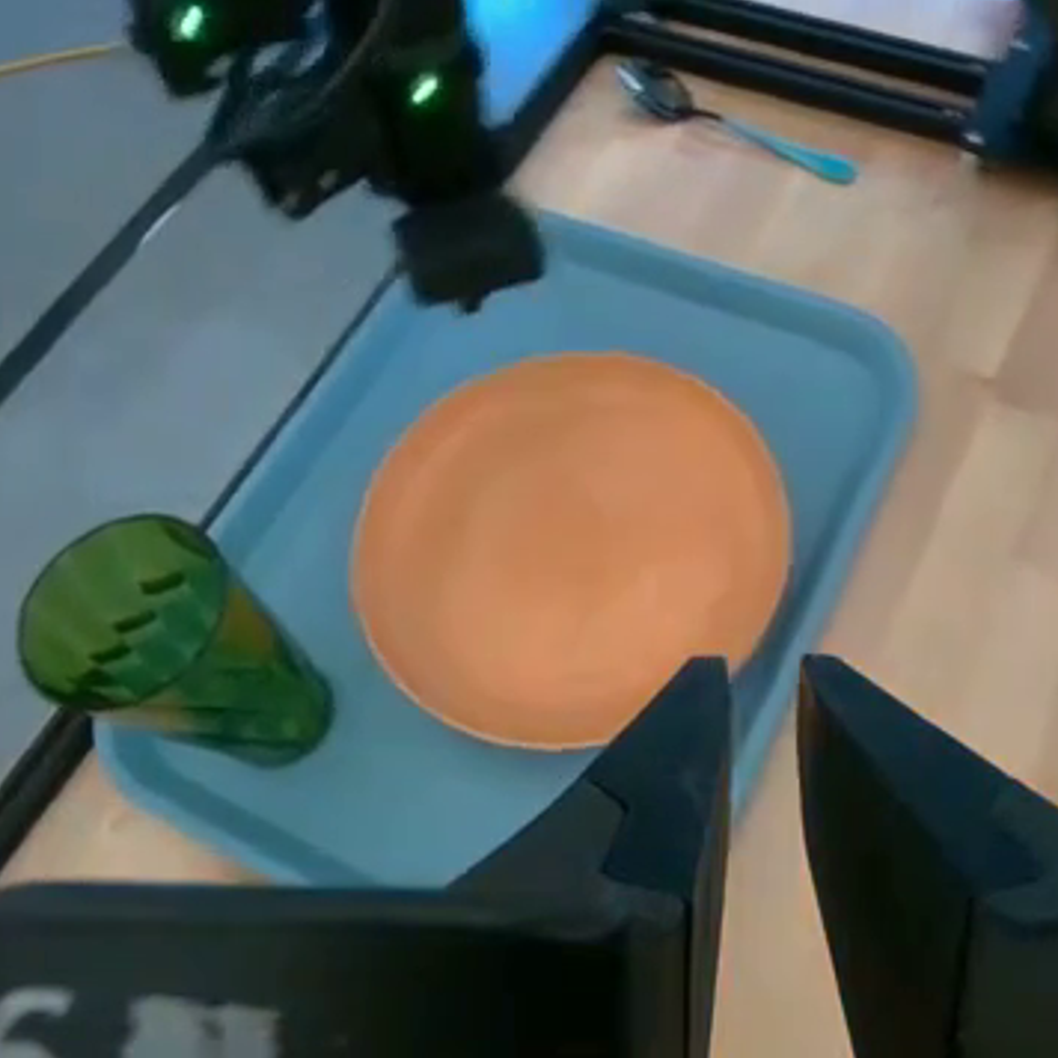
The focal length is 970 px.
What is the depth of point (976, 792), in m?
0.072
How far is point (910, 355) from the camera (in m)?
0.624
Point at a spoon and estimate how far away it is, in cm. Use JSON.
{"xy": [652, 84], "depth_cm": 74.6}
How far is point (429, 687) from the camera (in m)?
0.520
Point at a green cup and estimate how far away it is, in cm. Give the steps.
Pixel: (203, 690)
Edges: (34, 588), (313, 669)
Apparent size = √((313 − 34)² + (669 − 588)²) = 291 px
Physical size ≈ 13.6 cm
Depth = focal length × physical size ÷ apparent size = 970 × 13.6 ÷ 291 = 45.3 cm
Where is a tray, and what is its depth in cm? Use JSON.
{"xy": [408, 797], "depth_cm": 51.6}
